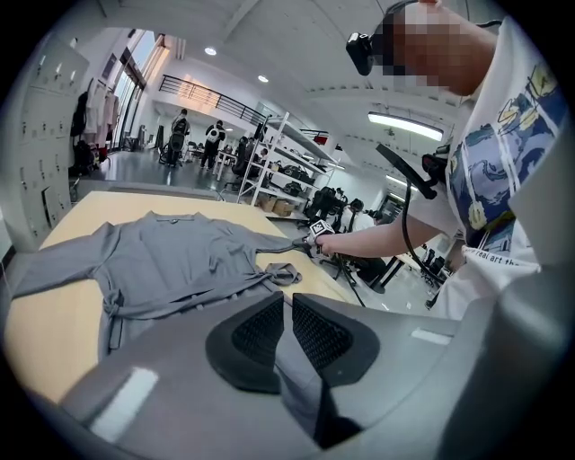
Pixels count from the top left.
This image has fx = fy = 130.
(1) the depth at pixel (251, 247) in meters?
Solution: 0.489 m
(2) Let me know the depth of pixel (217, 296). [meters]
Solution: 0.271 m
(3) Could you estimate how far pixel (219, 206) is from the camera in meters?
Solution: 0.752 m
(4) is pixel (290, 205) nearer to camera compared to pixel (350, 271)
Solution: no
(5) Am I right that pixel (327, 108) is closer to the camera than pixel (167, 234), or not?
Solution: no
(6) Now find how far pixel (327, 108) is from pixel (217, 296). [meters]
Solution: 3.833 m
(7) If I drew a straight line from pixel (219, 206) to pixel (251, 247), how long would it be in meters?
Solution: 0.423 m
